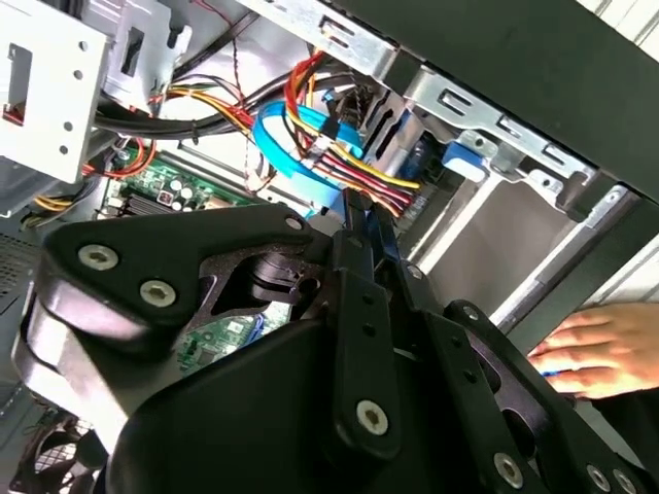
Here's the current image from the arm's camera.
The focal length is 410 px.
<question>Would you say the spot at [72, 108] or the spot at [234, 96] is farther from the camera?</question>
<answer>the spot at [234, 96]</answer>
<question>Is the spot at [54, 434] in front of the spot at [369, 36], as seen from the camera?</question>
<answer>no</answer>
<question>What's the z-distance of the spot at [452, 16] from the camera?</question>
<answer>12.3 cm</answer>
<question>If you measured from the camera, would the spot at [135, 213] or the spot at [516, 89] be closer?</question>
<answer>the spot at [516, 89]</answer>
<question>how far away is the spot at [452, 16] from the spot at [516, 89]</question>
<answer>3.2 cm</answer>
<question>what's the real distance the spot at [234, 96] to the spot at [369, 36]</question>
<answer>16.2 cm</answer>
<question>How far off is the spot at [72, 108] from the spot at [54, 434]?</question>
<answer>31.4 cm</answer>
